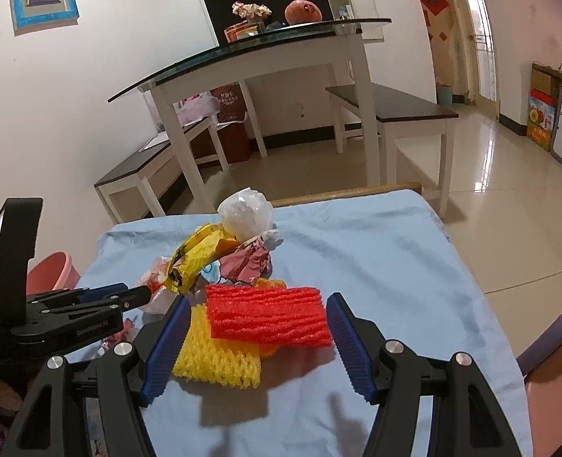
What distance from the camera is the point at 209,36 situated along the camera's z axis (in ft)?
4.618

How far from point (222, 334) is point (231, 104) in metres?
1.769

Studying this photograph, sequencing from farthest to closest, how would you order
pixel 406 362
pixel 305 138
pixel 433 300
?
1. pixel 305 138
2. pixel 433 300
3. pixel 406 362

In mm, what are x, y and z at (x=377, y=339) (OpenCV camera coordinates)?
(35, 39, 81)

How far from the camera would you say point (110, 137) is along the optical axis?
1.051m

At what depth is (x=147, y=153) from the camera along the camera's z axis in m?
1.072

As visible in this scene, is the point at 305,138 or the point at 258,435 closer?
the point at 258,435

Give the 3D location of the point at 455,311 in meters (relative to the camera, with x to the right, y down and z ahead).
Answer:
(0.145, 0.066, 0.163)

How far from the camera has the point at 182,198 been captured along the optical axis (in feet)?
5.292

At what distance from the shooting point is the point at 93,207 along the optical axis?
944mm

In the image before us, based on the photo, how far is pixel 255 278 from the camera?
230 millimetres

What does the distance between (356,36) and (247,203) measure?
0.578m

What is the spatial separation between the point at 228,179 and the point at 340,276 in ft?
5.058

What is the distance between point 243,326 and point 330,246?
0.146m

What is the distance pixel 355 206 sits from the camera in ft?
1.002

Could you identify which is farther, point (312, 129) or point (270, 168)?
point (312, 129)

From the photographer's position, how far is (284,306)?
0.579 ft

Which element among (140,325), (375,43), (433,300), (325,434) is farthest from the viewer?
(375,43)

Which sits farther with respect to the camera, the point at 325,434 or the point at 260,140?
the point at 260,140

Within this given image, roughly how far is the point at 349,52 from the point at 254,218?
0.573 m

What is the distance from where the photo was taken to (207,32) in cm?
138.5

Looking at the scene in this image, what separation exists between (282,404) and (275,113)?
190.2 cm

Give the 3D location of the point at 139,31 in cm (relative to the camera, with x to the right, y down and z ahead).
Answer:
(-93.9, -138.6, 115.2)
